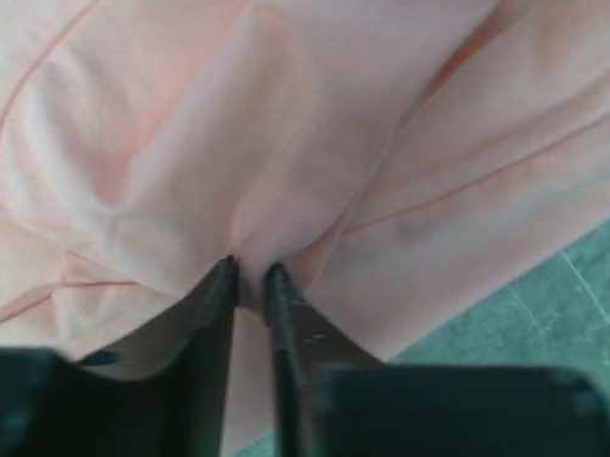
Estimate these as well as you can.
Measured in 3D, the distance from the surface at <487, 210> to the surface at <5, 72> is 15.8cm.
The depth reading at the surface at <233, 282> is 13.9cm.
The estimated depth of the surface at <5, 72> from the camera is 13.2cm.
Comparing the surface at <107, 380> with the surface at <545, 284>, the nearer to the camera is the surface at <107, 380>.
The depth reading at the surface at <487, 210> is 16.6cm.
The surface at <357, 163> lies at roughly 14.8cm from the camera.
